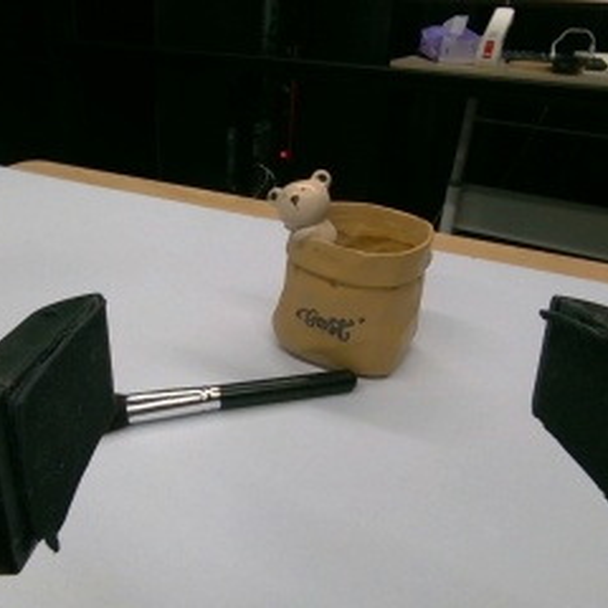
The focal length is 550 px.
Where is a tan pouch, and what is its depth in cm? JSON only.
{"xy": [345, 317], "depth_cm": 28.7}
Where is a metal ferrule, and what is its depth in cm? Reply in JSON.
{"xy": [163, 404], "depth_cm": 26.9}
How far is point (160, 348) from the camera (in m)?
0.331
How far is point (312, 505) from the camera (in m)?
0.232
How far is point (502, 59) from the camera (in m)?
1.286
